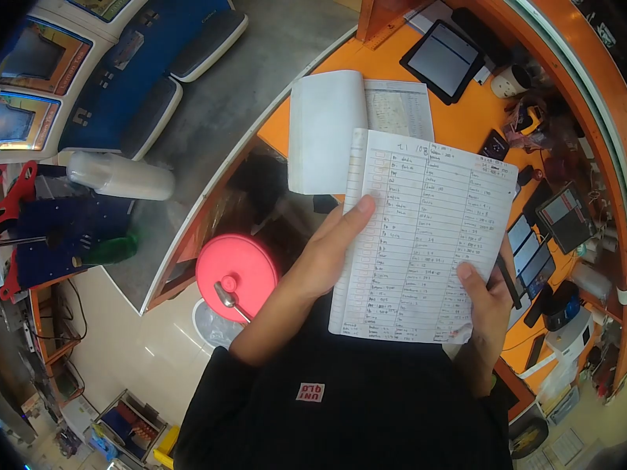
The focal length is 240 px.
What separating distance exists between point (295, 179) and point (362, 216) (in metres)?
0.397

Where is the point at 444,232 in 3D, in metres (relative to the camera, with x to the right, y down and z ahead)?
(0.127, -0.003, 0.209)

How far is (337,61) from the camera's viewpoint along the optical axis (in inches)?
20.01

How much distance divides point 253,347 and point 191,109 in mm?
654

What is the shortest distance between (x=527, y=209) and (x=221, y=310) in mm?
1133

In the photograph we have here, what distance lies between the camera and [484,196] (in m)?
0.192

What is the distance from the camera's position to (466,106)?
501mm

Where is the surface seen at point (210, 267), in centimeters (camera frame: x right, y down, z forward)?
(-38.4, 11.9, 83.3)

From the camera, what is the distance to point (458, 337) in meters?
0.223

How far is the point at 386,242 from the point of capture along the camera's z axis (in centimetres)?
21.7

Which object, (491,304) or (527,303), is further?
(527,303)

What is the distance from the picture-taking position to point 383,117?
0.524 metres

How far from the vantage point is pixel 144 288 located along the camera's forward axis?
0.657 meters

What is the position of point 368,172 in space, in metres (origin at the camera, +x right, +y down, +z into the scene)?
(0.047, -0.054, 0.200)

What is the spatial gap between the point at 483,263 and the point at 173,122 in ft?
2.638

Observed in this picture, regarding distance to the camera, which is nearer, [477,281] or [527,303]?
[477,281]

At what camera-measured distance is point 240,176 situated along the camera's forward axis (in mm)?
953

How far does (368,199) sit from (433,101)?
20.65 inches

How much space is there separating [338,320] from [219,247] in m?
0.685

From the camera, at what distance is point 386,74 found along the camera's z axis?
504mm
